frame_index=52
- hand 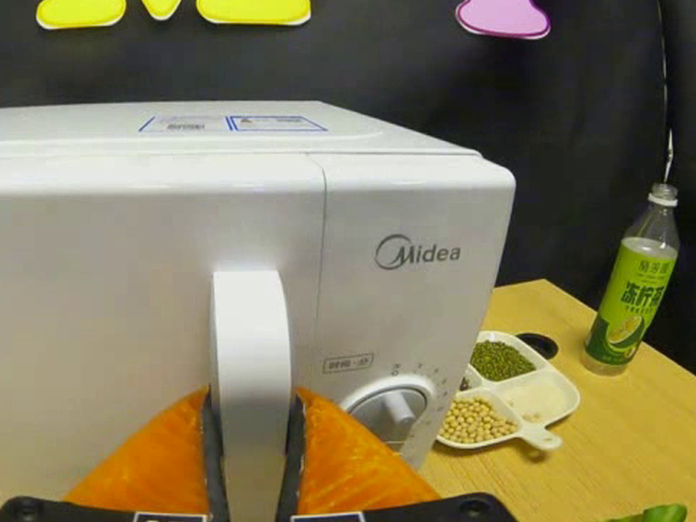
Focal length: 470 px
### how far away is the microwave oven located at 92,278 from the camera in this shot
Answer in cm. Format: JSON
{"answer_cm": 12.1}

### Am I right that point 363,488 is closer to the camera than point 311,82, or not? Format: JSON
{"answer": true}

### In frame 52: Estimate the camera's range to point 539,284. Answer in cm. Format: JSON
{"answer_cm": 61.1}

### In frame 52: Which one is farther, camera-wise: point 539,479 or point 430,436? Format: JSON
{"answer": "point 539,479"}

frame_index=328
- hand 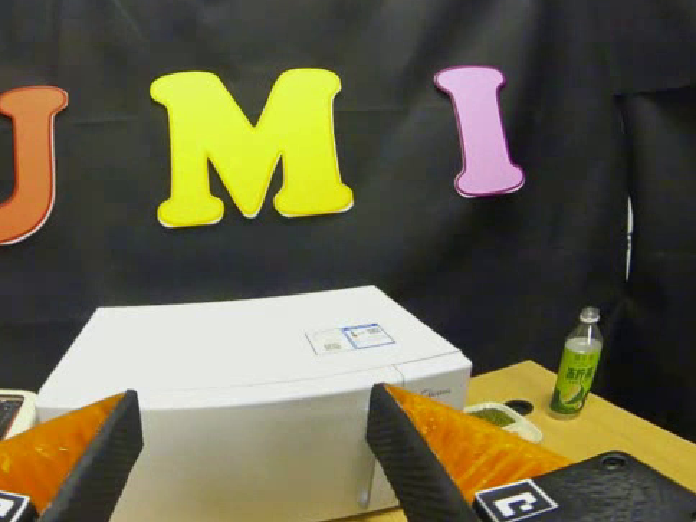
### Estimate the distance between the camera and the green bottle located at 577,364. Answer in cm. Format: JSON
{"answer_cm": 60.1}

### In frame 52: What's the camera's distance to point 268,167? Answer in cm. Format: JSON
{"answer_cm": 13.4}

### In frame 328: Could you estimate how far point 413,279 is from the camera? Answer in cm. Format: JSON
{"answer_cm": 89.0}

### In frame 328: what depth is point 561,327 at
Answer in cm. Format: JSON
{"answer_cm": 94.3}

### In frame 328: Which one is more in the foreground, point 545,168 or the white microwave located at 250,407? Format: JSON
{"answer": "white microwave located at 250,407"}

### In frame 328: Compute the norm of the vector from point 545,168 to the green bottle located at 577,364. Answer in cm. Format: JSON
{"answer_cm": 50.1}

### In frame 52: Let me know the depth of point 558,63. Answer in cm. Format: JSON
{"answer_cm": 60.9}

